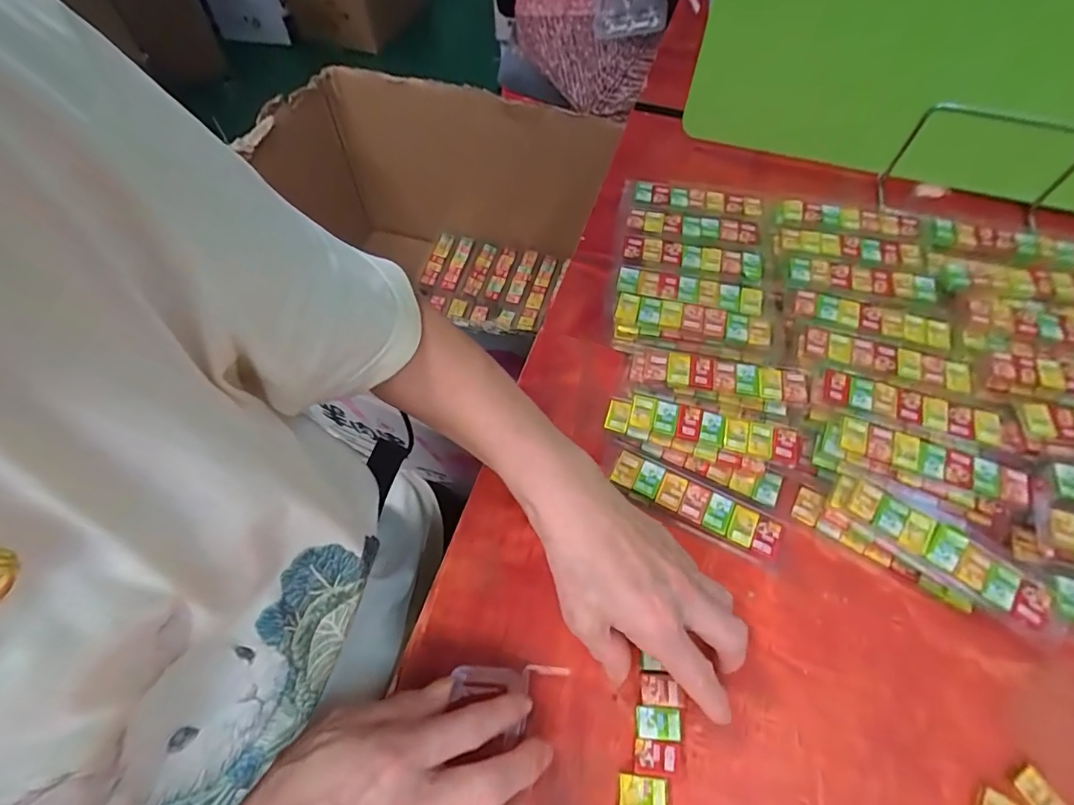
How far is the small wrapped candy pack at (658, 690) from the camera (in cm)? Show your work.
Opposite edges: (640, 692), (682, 692)
Real size ≈ 2.6 cm
Size in pixels = 682 − 640 = 42 px
Focal length ≈ 500 px
Distance = focal length × real size ÷ size in pixels = 500 × 2.6 ÷ 42 = 31.0 cm
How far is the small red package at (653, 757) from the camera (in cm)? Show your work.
Opposite edges: (633, 757), (678, 757)
Real size ≈ 2.6 cm
Size in pixels = 678 − 633 = 45 px
Distance = focal length × real size ÷ size in pixels = 500 × 2.6 ÷ 45 = 28.9 cm
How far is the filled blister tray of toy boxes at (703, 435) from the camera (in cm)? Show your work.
Opposite edges: (608, 409), (799, 454)
Real size ≈ 14.6 cm
Size in pixels = √((799 − 608)² + (454 − 409)²) = 196 px
Distance = focal length × real size ÷ size in pixels = 500 × 14.6 ÷ 196 = 37.2 cm
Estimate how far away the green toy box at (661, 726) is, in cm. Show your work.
Opposite edges: (635, 724), (681, 724)
Real size ≈ 2.7 cm
Size in pixels = 681 − 635 = 46 px
Distance = focal length × real size ÷ size in pixels = 500 × 2.7 ÷ 46 = 29.3 cm
